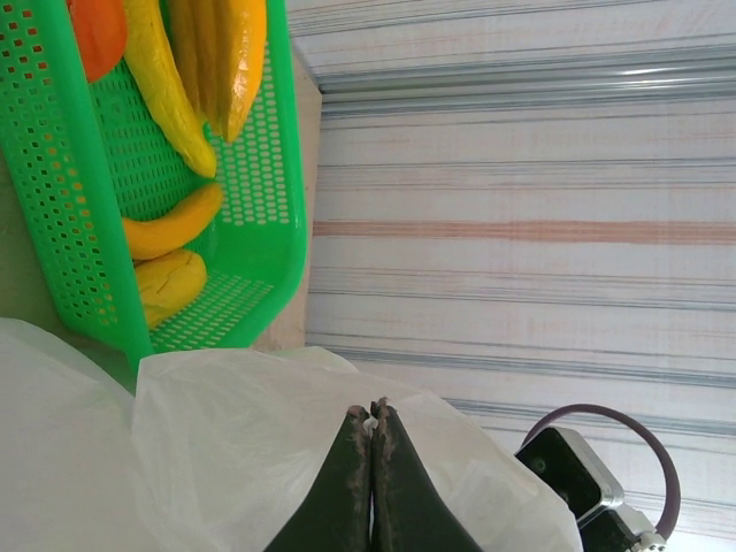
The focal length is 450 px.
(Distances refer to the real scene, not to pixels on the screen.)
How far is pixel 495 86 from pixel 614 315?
43.1cm

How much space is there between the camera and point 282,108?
0.428 meters

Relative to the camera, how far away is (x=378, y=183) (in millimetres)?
819

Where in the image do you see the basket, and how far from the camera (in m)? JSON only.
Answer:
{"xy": [265, 173], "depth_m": 0.451}

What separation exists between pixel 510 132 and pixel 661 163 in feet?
0.798

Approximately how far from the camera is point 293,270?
466mm

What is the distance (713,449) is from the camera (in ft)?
2.175

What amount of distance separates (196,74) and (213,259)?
0.178 m

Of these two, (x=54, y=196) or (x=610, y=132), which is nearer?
(x=54, y=196)

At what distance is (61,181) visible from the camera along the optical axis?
0.778 feet

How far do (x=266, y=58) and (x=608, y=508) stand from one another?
0.422 metres

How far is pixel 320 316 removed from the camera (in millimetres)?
821

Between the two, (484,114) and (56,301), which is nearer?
(56,301)

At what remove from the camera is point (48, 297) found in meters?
0.293

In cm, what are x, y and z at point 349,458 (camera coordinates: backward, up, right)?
(-7.0, -2.9, -0.2)

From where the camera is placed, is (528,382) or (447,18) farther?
(528,382)

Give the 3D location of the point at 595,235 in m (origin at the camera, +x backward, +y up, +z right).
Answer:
(-0.729, 0.062, 0.379)

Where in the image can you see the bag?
(230, 460)

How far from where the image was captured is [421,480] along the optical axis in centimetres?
6.7
